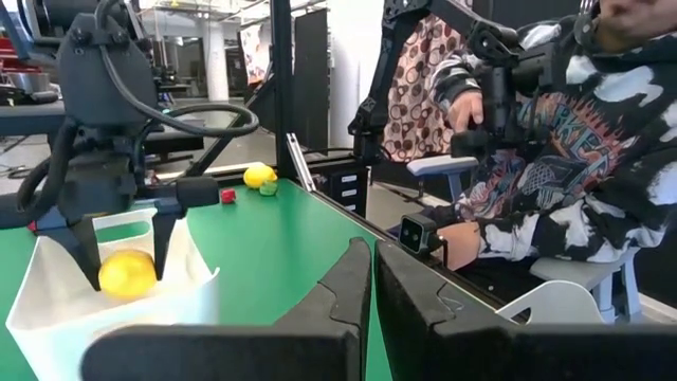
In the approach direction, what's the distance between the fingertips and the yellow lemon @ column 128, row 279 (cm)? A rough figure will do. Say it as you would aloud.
Eighteen centimetres
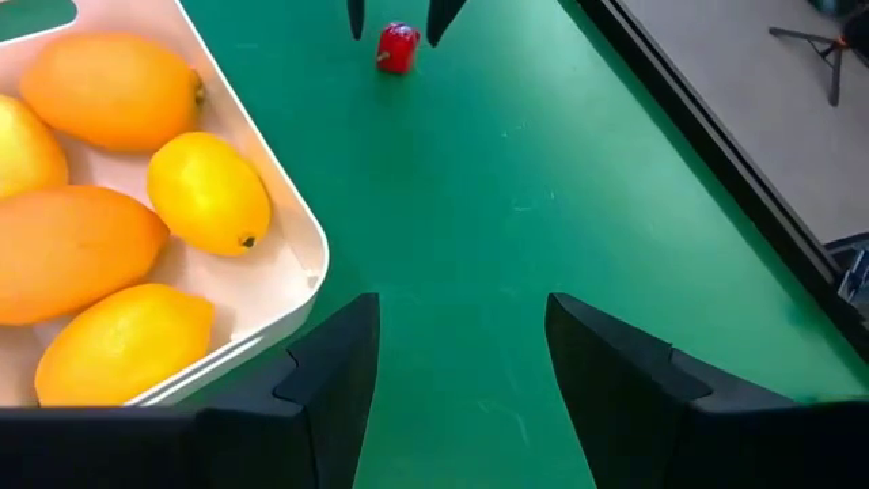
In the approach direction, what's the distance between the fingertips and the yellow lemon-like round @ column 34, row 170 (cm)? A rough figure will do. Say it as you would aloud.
Eleven centimetres
